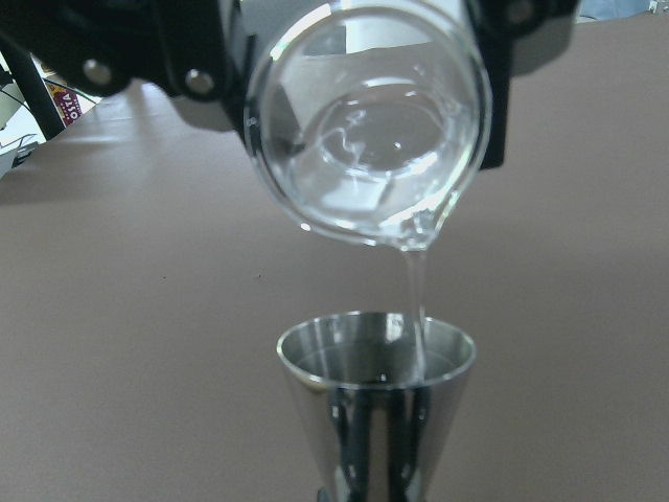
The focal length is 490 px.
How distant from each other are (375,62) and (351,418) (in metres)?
0.084

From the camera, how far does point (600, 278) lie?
39.2 cm

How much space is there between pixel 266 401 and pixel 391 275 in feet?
0.517

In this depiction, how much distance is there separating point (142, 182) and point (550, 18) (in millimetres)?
639

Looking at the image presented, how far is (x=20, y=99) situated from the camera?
0.900 metres

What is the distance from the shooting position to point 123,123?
872 mm

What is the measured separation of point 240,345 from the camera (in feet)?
1.247

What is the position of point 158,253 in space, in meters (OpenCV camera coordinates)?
(-0.183, 0.000, 0.504)

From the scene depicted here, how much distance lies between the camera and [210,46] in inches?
3.69

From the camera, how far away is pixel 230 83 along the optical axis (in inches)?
3.98

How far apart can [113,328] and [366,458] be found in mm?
355

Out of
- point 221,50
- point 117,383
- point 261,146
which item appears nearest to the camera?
point 221,50

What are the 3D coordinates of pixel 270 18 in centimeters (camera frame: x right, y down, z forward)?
(-1.4, -5.0, 10.4)

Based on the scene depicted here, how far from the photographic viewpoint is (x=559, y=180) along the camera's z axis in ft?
1.720

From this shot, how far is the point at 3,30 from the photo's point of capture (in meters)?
0.097

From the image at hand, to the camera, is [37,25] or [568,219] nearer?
[37,25]

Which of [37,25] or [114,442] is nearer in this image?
[37,25]

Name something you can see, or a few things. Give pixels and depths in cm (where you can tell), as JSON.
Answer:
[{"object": "clear glass cup", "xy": [366, 135]}, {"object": "metal jigger", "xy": [376, 407], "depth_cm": 10.9}]
